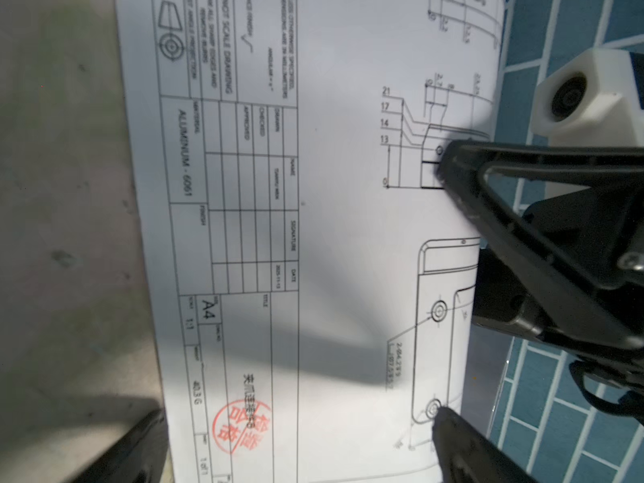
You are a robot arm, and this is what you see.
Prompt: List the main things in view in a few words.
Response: Printed drawing sheet, black gripper parts, grey surface, blue tiles

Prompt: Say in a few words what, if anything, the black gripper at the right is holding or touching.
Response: Possibly touching the paper; no clear grasp

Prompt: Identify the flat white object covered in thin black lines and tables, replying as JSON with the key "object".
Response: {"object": "technical drawing sheet"}

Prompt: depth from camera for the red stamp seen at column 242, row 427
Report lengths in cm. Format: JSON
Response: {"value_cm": 9.4}

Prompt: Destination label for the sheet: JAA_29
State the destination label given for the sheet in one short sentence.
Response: The destination label for the sheet is JAA_29.

